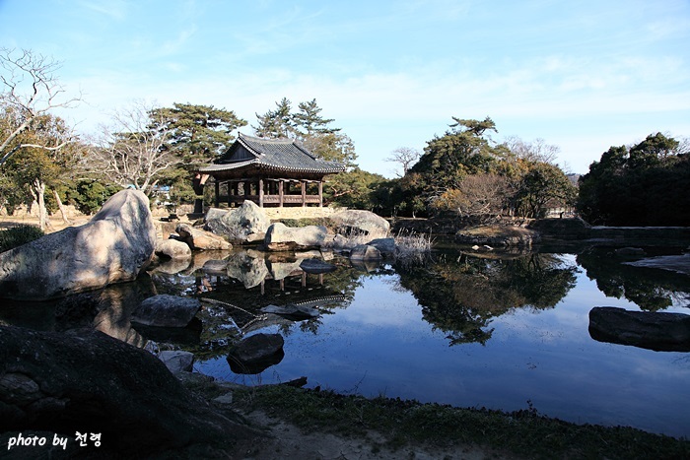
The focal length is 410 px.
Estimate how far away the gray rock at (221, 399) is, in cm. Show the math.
Opposite edges: (213, 400), (232, 393)
Physical size ≈ 19.9 cm
Apparent size = sqrt((232 - 213)^2 + (400 - 393)^2) = 20 px
Distance from the camera = focal length * physical size / apparent size = 410 * 19.9 / 20 = 407.9 cm
